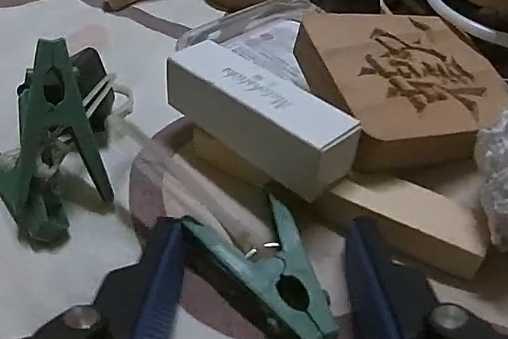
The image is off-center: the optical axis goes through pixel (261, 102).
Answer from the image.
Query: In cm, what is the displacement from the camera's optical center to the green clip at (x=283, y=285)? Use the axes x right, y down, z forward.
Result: [0.6, 4.3, 11.0]
